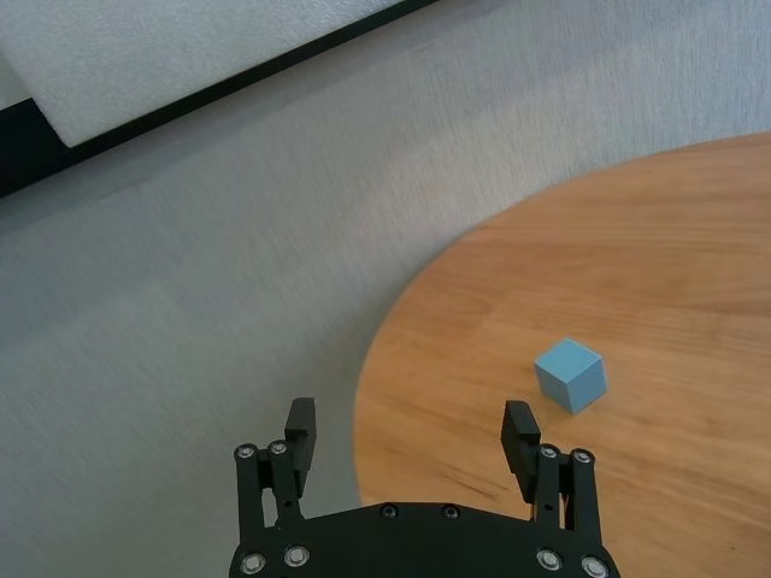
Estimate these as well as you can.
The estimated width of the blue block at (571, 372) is 4.3 centimetres.
